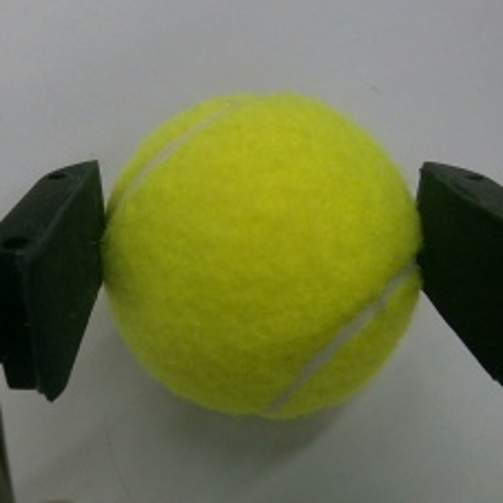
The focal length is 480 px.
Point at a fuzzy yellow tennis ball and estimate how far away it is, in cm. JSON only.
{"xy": [262, 240], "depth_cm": 8.5}
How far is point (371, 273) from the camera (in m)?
0.09
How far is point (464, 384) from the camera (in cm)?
12.4
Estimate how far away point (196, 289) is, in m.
0.09
